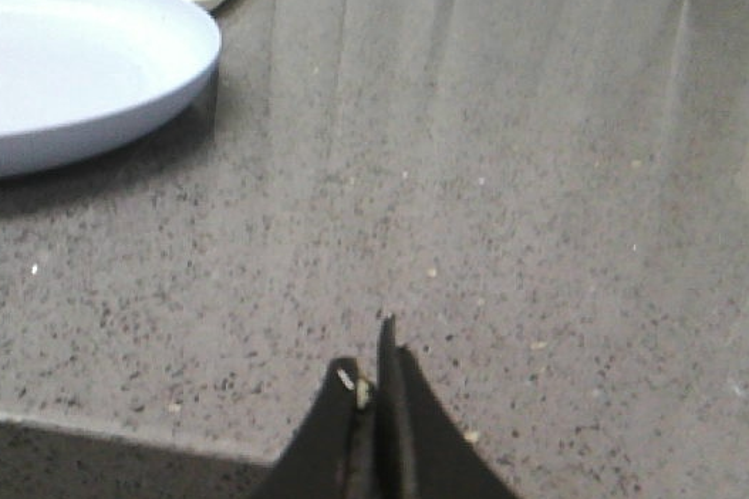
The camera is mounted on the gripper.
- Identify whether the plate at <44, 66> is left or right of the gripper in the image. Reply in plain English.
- Left.
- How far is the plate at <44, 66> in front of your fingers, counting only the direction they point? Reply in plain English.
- Something like 263 mm.
